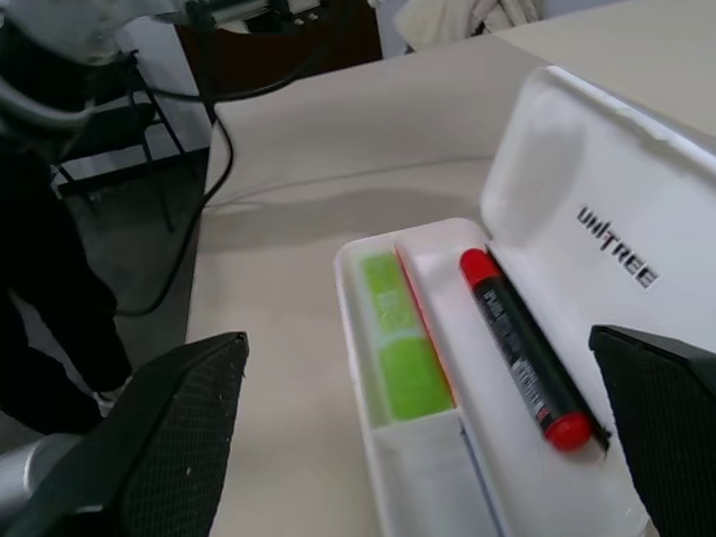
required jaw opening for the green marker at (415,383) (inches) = 1
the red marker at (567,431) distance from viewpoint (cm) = 19
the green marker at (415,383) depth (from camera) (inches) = 8
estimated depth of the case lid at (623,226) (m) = 0.20
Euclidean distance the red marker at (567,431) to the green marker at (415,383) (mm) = 62
